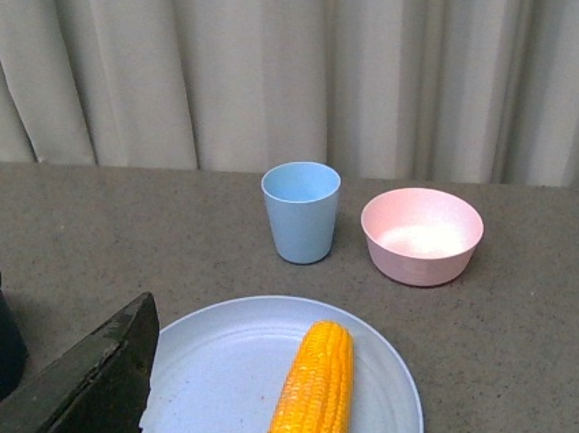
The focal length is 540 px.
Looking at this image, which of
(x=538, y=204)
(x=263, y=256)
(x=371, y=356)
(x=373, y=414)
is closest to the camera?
(x=373, y=414)

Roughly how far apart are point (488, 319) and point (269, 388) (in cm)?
20.2

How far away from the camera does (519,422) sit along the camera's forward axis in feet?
1.278

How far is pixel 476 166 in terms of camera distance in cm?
67.5

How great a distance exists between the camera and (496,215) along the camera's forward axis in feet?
2.009

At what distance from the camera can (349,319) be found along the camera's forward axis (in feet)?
1.474

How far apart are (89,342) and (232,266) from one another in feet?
1.561

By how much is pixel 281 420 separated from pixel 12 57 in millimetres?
549

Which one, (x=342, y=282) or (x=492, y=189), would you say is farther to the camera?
(x=492, y=189)

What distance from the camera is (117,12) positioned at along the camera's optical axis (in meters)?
0.611

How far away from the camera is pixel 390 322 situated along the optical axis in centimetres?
48.0

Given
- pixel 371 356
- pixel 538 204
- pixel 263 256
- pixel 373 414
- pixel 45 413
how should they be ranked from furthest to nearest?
pixel 538 204, pixel 263 256, pixel 371 356, pixel 373 414, pixel 45 413

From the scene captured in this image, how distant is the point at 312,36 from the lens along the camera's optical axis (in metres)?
0.612

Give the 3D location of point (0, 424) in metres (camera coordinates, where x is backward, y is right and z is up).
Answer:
(-0.071, -0.036, -0.026)

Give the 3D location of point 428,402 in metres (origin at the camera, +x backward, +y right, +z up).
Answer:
(-0.410, 0.105, -0.140)

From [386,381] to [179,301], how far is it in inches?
8.40

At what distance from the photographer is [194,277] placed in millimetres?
550

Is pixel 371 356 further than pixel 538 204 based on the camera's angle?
No

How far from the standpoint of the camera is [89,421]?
0.079m

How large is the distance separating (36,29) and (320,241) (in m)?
0.419

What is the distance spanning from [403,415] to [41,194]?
0.533m

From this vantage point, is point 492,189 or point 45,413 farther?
point 492,189

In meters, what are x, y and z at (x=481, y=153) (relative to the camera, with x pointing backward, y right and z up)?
(-0.662, 0.241, 0.079)
